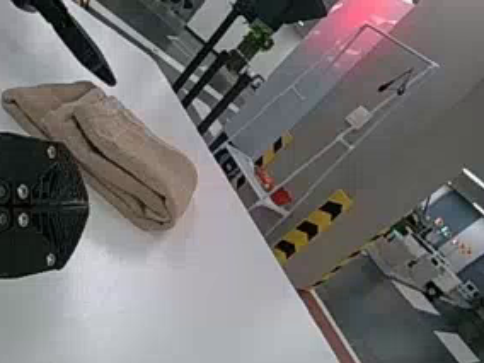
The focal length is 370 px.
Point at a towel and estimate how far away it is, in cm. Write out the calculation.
Position in the image: (138, 172)
Endpoints: (35, 87), (185, 211)
Size in pixels = √((185 − 35)² + (211 − 87)²) = 195 px
Actual size ≈ 20.8 cm
Distance = focal length × actual size / size in pixels = 370 × 20.8 / 195 = 39.5 cm
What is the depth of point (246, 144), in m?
2.78
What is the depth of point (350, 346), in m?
2.91
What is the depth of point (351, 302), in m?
3.74
